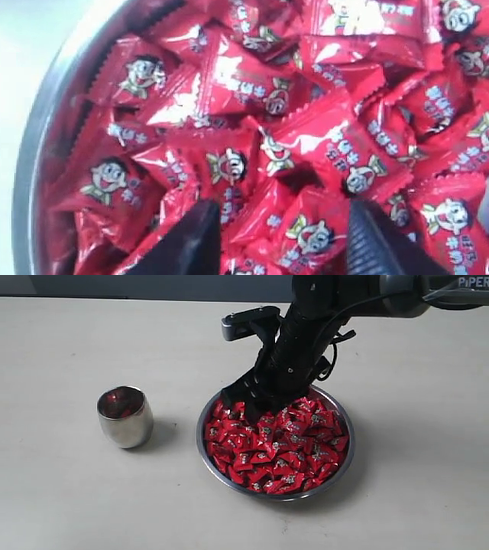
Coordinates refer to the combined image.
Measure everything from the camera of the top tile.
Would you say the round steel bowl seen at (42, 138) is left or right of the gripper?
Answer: Left
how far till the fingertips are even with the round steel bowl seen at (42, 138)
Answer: About 4.5 centimeters
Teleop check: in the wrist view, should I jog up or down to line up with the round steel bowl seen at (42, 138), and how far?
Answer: 0.6 centimeters up
